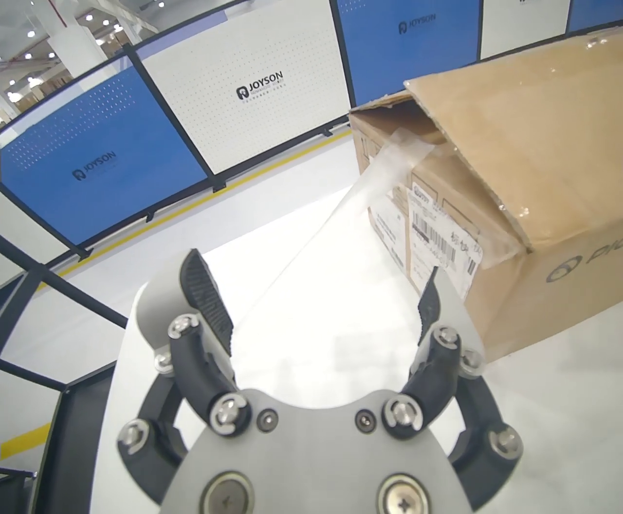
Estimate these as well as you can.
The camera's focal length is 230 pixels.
What is the depth separation between the brown corrugated cardboard box at (535, 170) and the white shipping label at (437, 234), the farther of the two? A rough figure will do. about 0.06 m
How far back from the lens is the surface at (531, 137)? A rough figure will do. about 0.10 m
Which has the larger depth value, the surface at (164, 323) or the surface at (119, 302)? the surface at (119, 302)
Work out how much farther the surface at (311, 373) lies from the camera than the surface at (560, 185) does. A rough figure will do. about 0.15 m
How much is the distance from the white shipping label at (437, 234) to the brown corrugated cardboard box at (535, 170)? A rough figure will do. about 0.07 m
The surface at (348, 301): less than 0.7 m from camera? yes
Could you tell me how far apart the surface at (348, 301) and the surface at (305, 136) really are? A rough figure will do. about 2.32 m
